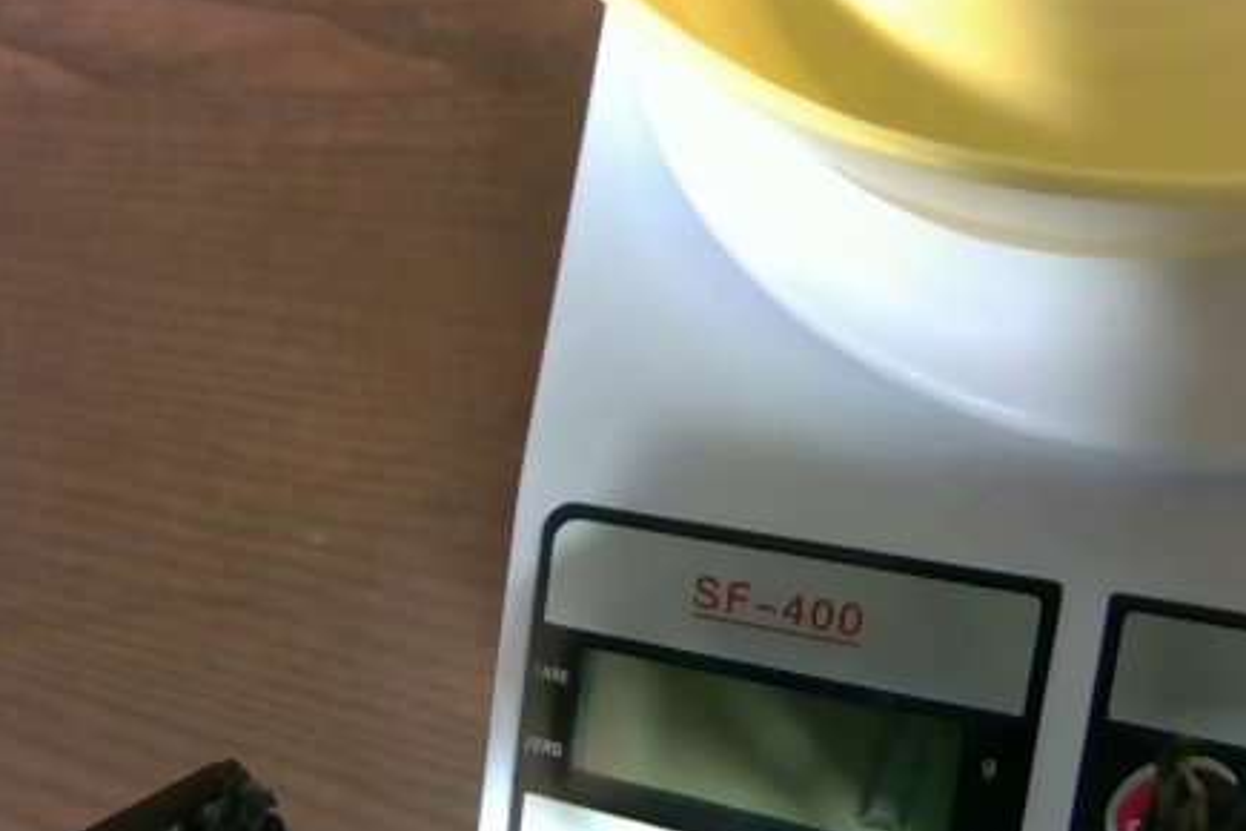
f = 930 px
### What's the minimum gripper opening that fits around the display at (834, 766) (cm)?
Maybe 1.7 cm.

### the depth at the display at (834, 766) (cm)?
The depth is 12.1 cm.

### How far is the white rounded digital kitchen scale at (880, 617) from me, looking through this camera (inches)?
Somewhere near 4.7 in.

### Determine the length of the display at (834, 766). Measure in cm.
5.1 cm, roughly.

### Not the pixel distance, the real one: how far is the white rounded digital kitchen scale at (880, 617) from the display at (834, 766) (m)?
About 0.020 m, straight-line.

